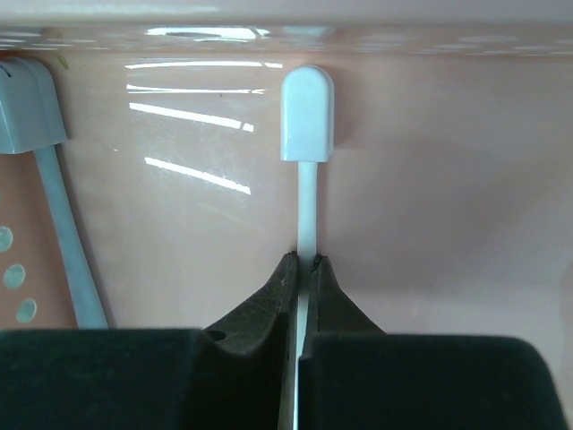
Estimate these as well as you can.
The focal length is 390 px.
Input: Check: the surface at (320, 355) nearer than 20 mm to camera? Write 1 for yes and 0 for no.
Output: 0
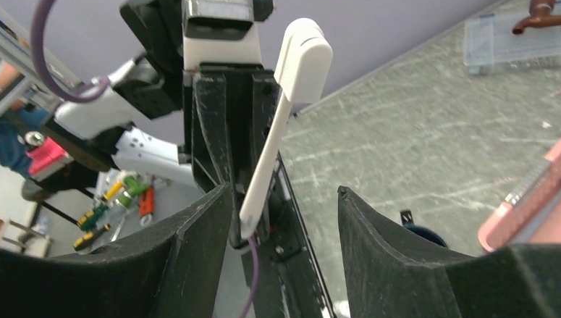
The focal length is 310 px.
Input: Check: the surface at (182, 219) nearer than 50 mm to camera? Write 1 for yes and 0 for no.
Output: 0
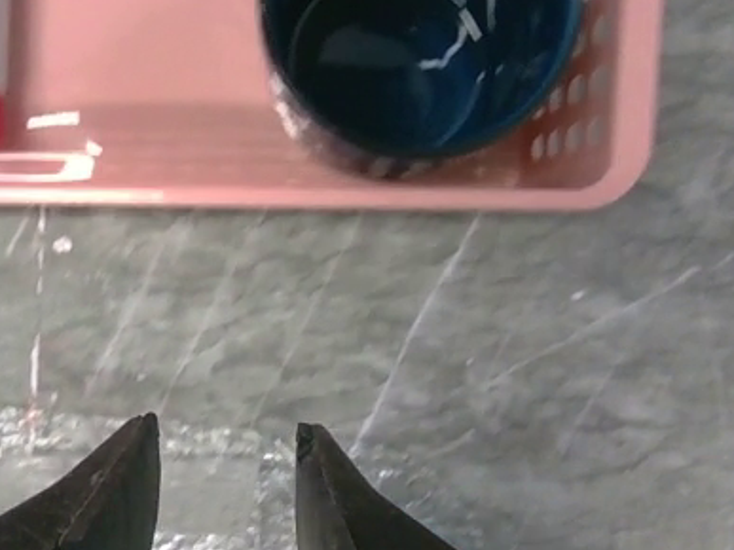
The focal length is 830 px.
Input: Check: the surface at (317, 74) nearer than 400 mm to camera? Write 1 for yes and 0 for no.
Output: 1
